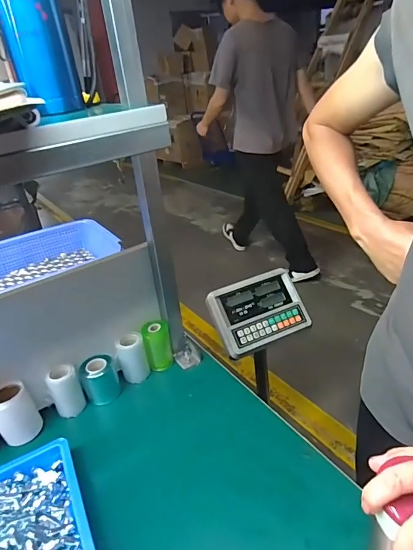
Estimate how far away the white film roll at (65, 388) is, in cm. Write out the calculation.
Opposite edges: (56, 366), (74, 417)
Physical size: about 9.3 cm
Apparent size = sqrt((74 - 56)^2 + (417 - 366)^2) = 54 px
Focal length: about 390 px
Distance from the camera = focal length * physical size / apparent size = 390 * 9.3 / 54 = 67.2 cm
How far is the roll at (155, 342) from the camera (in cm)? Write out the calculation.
Opposite edges: (151, 321), (164, 370)
Physical size: about 9.7 cm
Apparent size = sqrt((164 - 151)^2 + (370 - 321)^2) = 51 px
Distance from the camera = focal length * physical size / apparent size = 390 * 9.7 / 51 = 74.2 cm
